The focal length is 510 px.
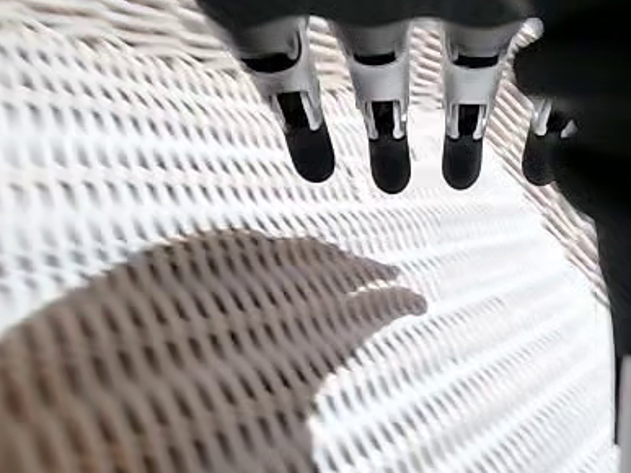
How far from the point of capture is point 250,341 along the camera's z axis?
0.15 meters

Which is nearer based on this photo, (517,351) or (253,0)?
(253,0)

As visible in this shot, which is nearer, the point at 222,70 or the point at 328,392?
the point at 328,392

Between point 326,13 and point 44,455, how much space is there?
3.98 inches

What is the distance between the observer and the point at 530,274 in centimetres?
25.0

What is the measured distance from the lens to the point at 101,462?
11.4 centimetres

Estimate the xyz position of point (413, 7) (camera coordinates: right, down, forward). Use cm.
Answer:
(1.4, -3.2, 7.7)

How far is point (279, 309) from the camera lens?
0.16 m

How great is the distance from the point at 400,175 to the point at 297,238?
46 mm

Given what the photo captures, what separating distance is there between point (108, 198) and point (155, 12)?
8.1cm

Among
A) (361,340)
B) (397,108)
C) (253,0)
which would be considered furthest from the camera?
(361,340)

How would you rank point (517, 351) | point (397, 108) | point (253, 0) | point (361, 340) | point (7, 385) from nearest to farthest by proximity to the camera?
point (253, 0), point (7, 385), point (397, 108), point (361, 340), point (517, 351)

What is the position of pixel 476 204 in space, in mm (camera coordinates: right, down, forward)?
(85, -17, 265)

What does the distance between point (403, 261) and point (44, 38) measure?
13.8cm

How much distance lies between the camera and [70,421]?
11.7cm

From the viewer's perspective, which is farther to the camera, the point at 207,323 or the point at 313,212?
the point at 313,212

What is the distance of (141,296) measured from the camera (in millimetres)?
144

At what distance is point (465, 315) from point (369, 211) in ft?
0.20

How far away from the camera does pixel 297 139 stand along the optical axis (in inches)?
5.64

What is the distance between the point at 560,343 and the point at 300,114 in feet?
0.56

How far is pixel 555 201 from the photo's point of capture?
28.9 cm

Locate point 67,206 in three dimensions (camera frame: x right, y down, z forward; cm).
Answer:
(-6.4, -0.7, 15.1)

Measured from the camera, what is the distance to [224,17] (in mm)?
92
